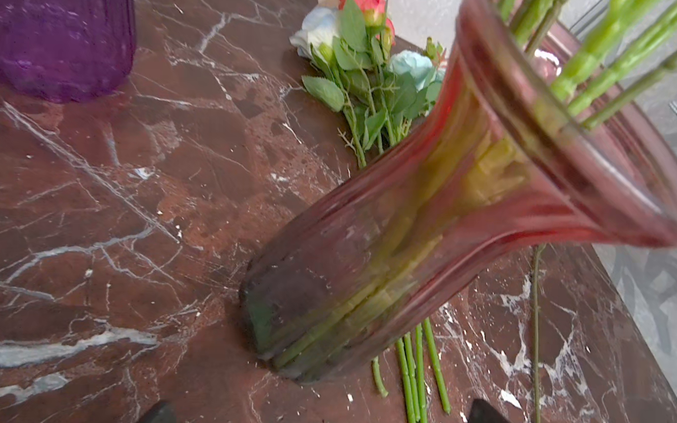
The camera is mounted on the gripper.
Q1. Less than 70 centimetres from the camera: is that where pixel x=308, y=192 is? (Y/N)
A1. Y

Q2. Which one's nearer, pixel x=11, y=316 or pixel x=412, y=277?
A2. Between pixel x=11, y=316 and pixel x=412, y=277, the one more in the foreground is pixel x=412, y=277.

Q3. Need depth of pixel x=371, y=201 from the camera.
A3. The estimated depth of pixel x=371, y=201 from the camera is 15.1 centimetres.

Q4. Depth estimate for pixel x=413, y=240, please.
A4. Measured from the camera, pixel x=413, y=240 is 13.9 centimetres away.

Q5. Less than 29 centimetres between the lens and pixel x=91, y=209? (Y/N)
A5. Y

Q6. How far into the scene is pixel x=496, y=359, counting from the camera?
A6. The z-distance from the camera to pixel x=496, y=359 is 35.8 centimetres.

Q7. What is the true 3D distance from pixel x=371, y=201 to pixel x=308, y=192?
A7. The actual distance between pixel x=371, y=201 and pixel x=308, y=192 is close to 18.6 centimetres.

